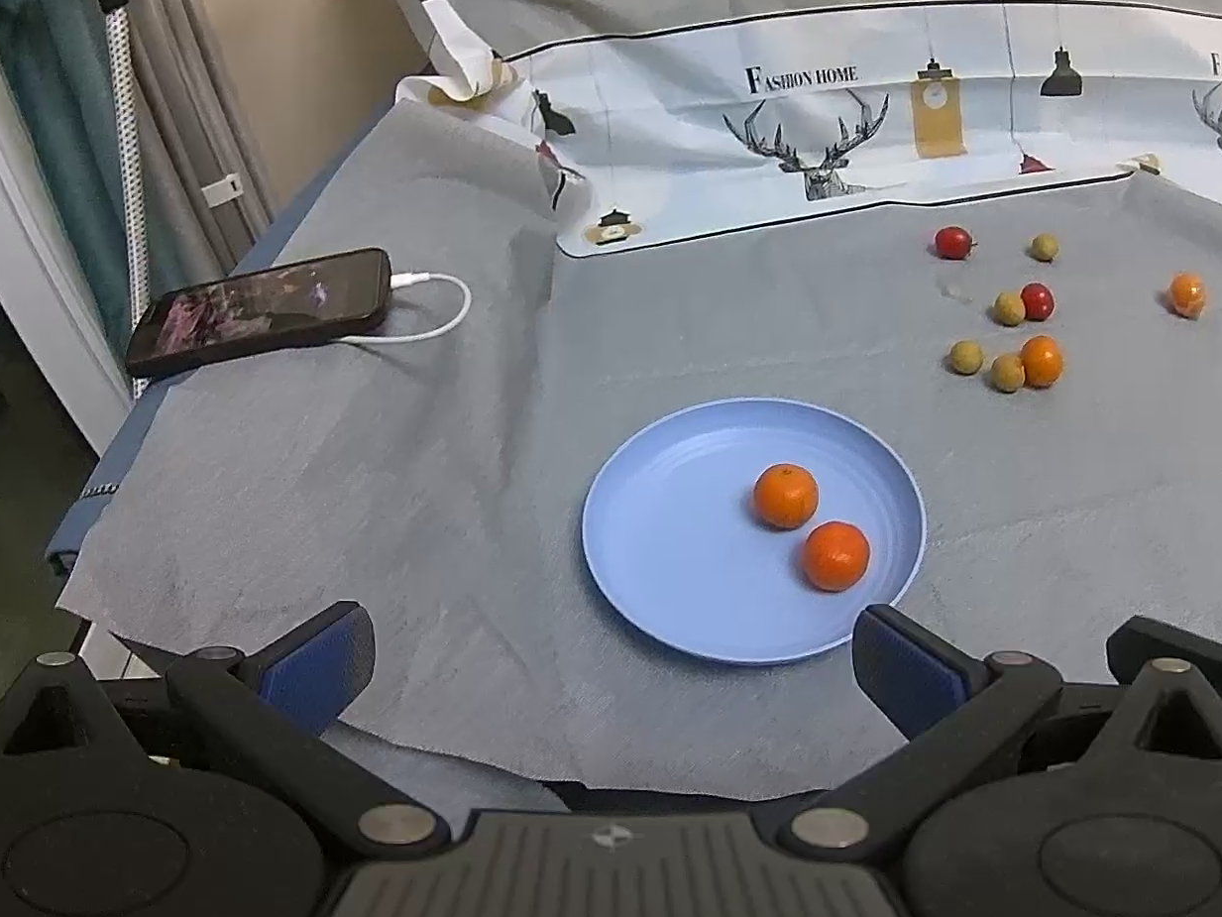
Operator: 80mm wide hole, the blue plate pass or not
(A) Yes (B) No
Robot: B
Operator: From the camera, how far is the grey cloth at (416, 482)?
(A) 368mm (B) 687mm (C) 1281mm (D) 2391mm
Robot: A
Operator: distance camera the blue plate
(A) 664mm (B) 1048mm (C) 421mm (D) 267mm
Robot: C
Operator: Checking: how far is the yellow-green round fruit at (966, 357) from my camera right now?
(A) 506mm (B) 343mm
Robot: A
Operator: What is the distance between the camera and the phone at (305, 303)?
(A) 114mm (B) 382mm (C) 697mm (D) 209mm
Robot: B
